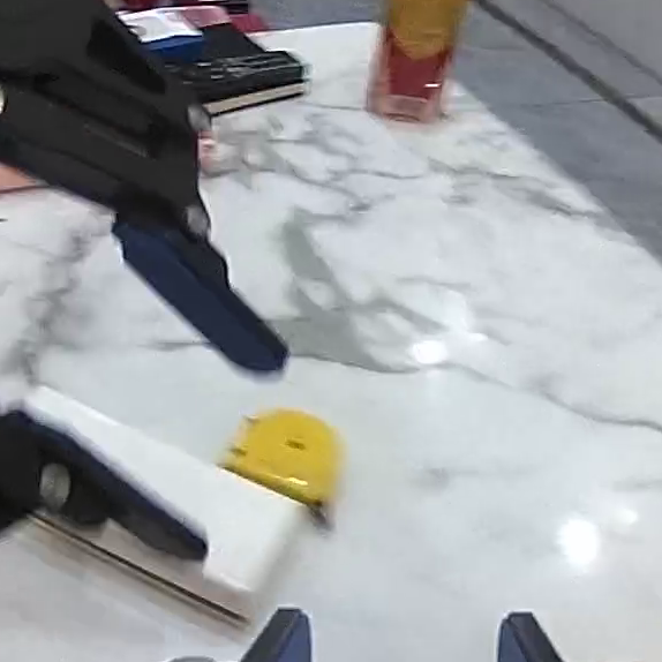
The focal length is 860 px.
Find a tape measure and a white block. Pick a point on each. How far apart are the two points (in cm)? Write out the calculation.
Tape measure: pixel (292, 453), depth ≈ 42.2 cm
White block: pixel (194, 488), depth ≈ 38.9 cm
Difference across the image ≈ 4.5 cm
Depth difference = 42.2 - 38.9 = 3.3 cm
Straight-line distance = sqrt(difference across the image^2 + depth difference^2) = sqrt(4.5^2 + 3.3^2) = 5.6 cm
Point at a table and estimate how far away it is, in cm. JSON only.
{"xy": [540, 367], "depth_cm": 52.6}
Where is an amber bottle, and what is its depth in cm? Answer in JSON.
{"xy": [421, 21], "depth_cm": 62.8}
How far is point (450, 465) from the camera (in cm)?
46.2
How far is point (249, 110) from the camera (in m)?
0.67
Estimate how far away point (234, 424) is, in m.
0.45
